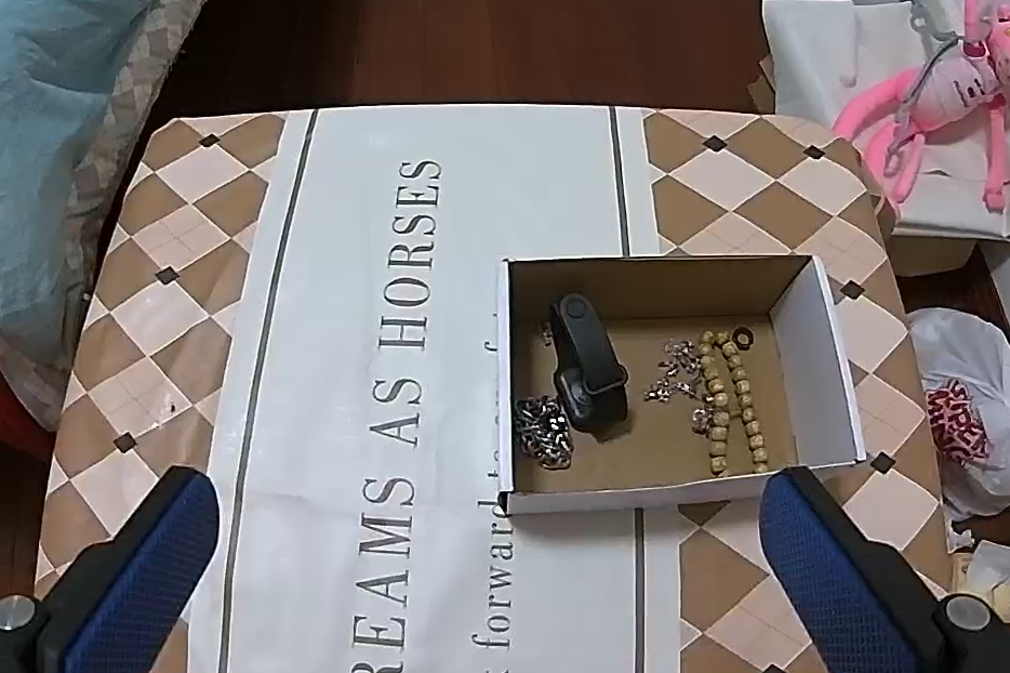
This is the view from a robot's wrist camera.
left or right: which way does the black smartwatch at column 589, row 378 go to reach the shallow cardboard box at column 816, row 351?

Right.

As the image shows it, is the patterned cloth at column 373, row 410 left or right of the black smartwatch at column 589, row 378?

Left.

